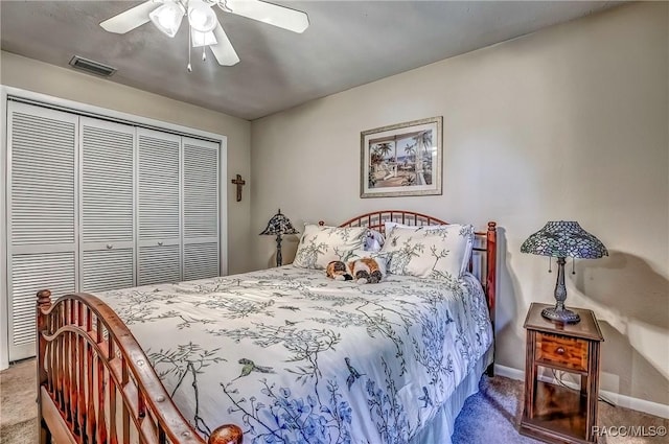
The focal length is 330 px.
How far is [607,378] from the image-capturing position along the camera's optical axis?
6.86 ft

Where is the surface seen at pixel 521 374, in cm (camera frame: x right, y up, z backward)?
(135, -110, -238)

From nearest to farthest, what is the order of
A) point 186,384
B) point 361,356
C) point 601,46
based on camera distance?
point 186,384 → point 361,356 → point 601,46

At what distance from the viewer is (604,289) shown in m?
2.10

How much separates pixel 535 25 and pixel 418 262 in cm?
181

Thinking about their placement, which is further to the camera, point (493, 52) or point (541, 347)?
point (493, 52)

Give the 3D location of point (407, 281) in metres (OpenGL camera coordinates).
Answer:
(0.47, -0.39, -2.14)

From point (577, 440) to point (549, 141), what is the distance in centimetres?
179

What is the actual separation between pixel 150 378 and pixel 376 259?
1.72 m

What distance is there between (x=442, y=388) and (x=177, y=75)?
319cm

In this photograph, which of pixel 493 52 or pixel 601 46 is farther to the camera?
pixel 493 52

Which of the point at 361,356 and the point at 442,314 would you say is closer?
the point at 361,356

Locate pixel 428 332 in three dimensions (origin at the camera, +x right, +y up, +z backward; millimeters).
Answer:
(436, -517, -1538)

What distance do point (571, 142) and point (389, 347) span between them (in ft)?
6.38

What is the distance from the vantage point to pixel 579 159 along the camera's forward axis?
2176mm

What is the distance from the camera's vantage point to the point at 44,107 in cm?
263

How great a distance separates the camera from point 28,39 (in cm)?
239

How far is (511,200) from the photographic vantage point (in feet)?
7.95

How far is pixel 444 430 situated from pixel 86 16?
3202 millimetres

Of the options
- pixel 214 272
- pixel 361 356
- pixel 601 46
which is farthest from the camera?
pixel 214 272

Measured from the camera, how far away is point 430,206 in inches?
112

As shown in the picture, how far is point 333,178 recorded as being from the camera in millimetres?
3490

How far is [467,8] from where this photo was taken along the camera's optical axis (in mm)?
2061
